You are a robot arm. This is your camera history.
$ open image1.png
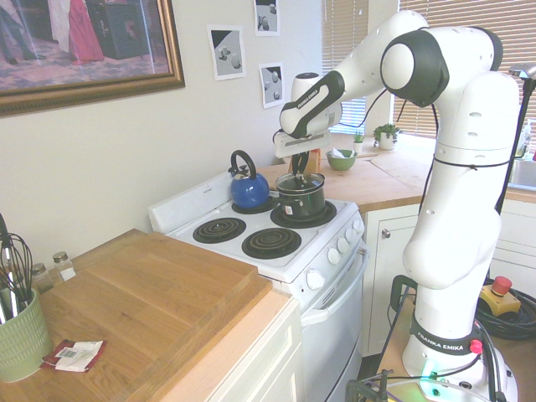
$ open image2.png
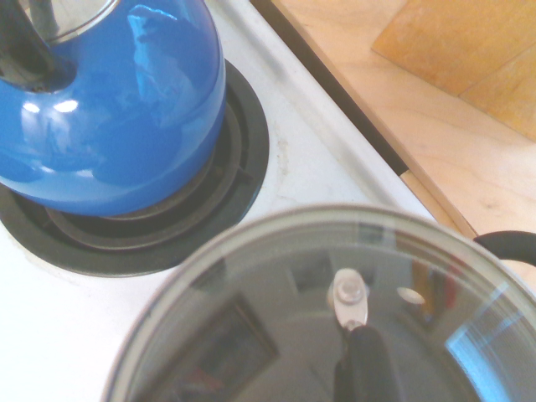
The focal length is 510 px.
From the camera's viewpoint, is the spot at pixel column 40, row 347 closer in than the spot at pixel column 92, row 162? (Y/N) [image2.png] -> N.
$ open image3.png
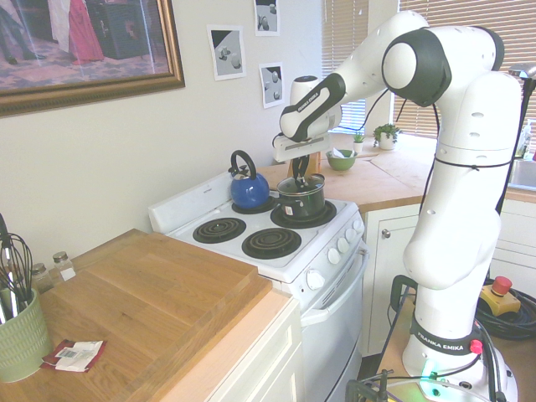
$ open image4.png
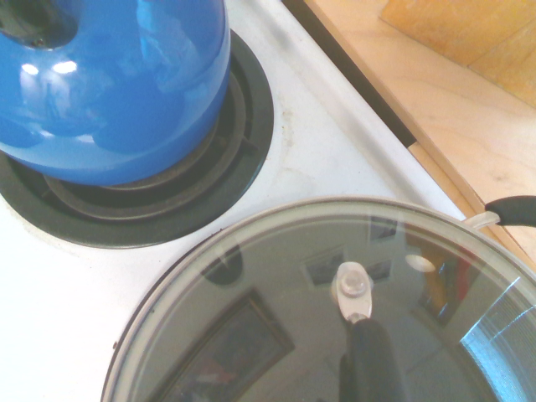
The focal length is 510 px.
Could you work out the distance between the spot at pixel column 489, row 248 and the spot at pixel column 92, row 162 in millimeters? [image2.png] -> 186
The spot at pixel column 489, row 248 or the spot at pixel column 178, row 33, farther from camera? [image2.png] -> spot at pixel column 178, row 33
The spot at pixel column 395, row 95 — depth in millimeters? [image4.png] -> 342
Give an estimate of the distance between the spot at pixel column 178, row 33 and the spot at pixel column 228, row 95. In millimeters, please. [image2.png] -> 106
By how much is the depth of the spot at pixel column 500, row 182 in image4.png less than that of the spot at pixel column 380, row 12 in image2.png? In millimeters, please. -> 65
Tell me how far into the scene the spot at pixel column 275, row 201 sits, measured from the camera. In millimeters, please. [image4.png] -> 322
